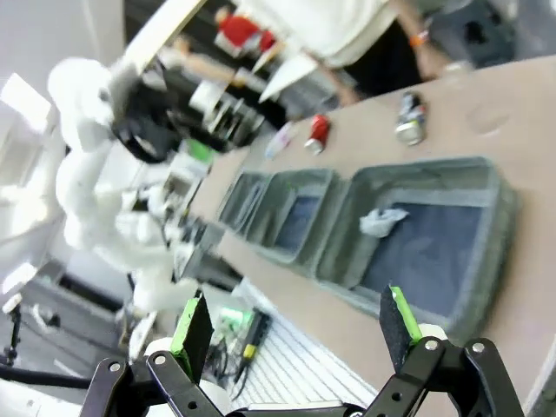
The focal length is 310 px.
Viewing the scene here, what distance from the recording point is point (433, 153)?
519 millimetres

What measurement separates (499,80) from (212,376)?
1.200m

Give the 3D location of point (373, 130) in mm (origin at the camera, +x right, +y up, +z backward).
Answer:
(232, 206, -724)

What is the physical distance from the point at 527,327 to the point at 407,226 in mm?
267

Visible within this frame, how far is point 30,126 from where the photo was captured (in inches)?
92.60

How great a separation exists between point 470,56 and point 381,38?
1.559 meters

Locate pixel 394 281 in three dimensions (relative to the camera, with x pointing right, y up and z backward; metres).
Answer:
(0.181, -0.101, -0.460)

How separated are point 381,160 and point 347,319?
1.110 ft

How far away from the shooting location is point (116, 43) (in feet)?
11.146

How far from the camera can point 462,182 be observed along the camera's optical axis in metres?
0.411

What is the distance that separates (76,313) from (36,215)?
1560mm

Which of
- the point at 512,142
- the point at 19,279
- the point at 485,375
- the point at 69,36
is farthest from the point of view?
the point at 19,279

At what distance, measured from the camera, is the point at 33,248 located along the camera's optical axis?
397.2cm

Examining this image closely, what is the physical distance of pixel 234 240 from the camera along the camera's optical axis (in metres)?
1.167

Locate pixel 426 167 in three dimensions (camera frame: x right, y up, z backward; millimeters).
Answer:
(217, 71, -422)

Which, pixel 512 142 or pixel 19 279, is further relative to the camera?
pixel 19 279

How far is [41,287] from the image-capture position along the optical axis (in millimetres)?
3914

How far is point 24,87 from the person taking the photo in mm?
1876

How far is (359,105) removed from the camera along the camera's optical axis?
2.788 ft

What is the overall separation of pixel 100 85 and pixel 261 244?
22.79 inches

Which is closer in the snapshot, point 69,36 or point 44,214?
point 69,36

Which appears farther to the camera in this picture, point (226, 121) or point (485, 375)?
point (226, 121)

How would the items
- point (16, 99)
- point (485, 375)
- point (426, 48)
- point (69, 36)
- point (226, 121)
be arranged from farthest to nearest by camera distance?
point (226, 121)
point (69, 36)
point (16, 99)
point (426, 48)
point (485, 375)
